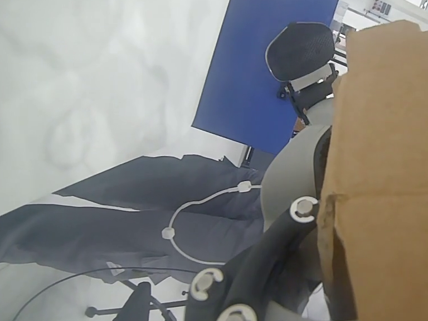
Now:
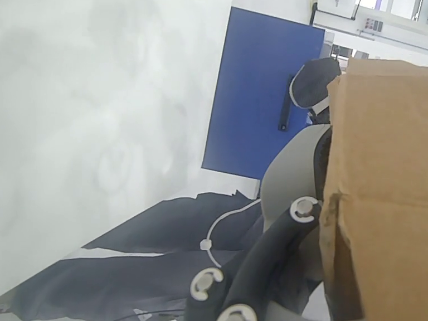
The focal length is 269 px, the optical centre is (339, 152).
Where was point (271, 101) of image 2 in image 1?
hidden
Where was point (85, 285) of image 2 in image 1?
[57, 233]
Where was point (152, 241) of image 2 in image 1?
[130, 196]
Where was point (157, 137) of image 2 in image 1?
[150, 86]
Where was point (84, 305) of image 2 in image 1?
[54, 253]
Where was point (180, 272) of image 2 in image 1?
[157, 230]
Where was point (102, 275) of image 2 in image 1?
[76, 225]
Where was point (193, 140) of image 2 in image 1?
[187, 95]
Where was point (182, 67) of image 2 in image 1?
[185, 12]
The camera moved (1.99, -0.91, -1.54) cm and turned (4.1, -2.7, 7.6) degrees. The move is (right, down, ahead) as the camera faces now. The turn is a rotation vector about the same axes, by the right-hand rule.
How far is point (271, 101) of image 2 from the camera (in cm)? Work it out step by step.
In image 1: hidden, so can't triangulate
Depth ~ 65.4 cm
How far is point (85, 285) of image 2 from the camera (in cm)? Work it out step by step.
In image 1: (57, 233)
Lens distortion: too large to triangulate
Depth ~ 71.0 cm
